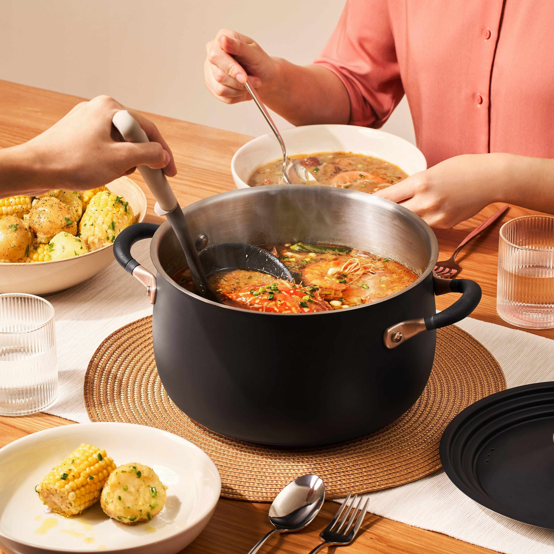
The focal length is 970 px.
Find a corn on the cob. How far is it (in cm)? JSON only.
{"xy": [76, 481], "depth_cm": 68.5}
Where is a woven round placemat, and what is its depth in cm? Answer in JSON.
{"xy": [273, 466], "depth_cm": 75.2}
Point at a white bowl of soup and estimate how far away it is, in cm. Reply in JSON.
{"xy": [331, 158], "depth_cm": 117.2}
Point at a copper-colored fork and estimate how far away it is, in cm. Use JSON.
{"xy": [451, 262], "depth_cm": 99.8}
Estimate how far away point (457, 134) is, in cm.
131.4
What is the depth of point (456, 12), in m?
1.225
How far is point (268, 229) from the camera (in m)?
0.901
